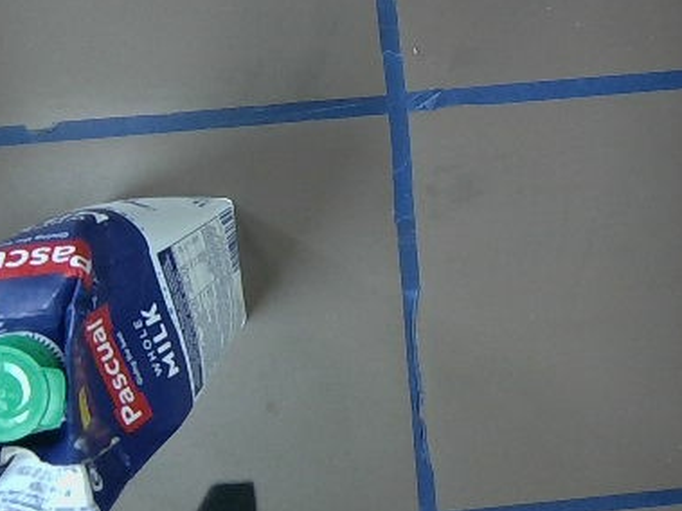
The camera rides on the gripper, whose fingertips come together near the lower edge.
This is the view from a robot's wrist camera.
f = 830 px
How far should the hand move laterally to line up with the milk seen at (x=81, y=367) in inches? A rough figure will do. left 5 inches
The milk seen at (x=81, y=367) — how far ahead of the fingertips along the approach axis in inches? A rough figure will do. around 4 inches
